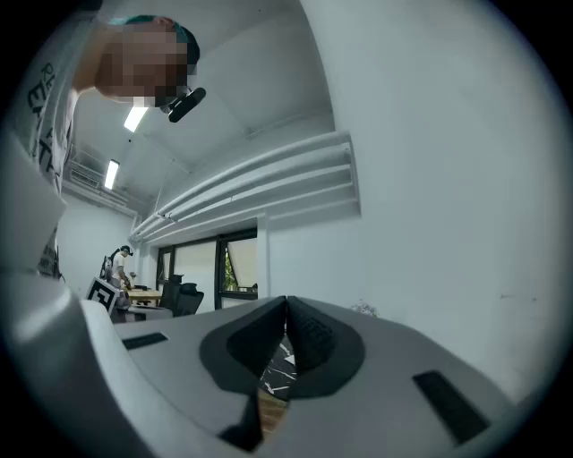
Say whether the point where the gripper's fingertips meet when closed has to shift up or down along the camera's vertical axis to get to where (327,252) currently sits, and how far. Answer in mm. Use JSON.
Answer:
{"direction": "down", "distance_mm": 153}

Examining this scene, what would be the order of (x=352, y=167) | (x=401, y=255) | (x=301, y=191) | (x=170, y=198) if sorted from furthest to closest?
(x=170, y=198) > (x=301, y=191) > (x=352, y=167) > (x=401, y=255)

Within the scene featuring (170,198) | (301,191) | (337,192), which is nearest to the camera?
(337,192)

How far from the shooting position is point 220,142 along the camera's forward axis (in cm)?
201.7

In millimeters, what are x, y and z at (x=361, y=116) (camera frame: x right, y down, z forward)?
(366, -569, 516)

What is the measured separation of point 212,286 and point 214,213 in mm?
1104

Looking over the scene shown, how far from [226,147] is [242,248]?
1838mm

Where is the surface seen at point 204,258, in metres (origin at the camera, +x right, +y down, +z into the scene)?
(-1.416, 0.489, 2.034)

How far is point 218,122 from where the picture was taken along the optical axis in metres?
1.69

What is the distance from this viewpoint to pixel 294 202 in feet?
4.61

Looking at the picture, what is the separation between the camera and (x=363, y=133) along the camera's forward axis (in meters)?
0.59

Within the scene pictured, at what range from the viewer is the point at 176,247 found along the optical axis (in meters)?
2.49

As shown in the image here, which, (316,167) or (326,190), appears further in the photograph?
(326,190)

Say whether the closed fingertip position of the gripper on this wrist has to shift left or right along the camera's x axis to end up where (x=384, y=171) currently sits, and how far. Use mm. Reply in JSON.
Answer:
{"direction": "right", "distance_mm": 416}

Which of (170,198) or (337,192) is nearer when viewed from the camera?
(337,192)

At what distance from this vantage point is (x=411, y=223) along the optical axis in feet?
1.16

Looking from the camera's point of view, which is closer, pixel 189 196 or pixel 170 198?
pixel 189 196

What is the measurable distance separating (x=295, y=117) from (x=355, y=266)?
6.895ft

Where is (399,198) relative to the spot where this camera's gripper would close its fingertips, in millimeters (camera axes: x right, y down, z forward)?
(414, -167, 301)

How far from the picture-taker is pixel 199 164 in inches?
92.15

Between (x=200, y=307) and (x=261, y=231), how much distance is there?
1755mm

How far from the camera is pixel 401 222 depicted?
42.5cm

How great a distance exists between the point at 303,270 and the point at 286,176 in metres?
0.86

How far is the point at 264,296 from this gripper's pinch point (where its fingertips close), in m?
1.24

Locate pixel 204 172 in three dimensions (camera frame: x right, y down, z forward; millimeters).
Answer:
(-1551, -1051, 2147)

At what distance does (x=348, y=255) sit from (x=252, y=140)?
83.72 inches

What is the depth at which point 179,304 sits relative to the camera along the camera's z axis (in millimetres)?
1470
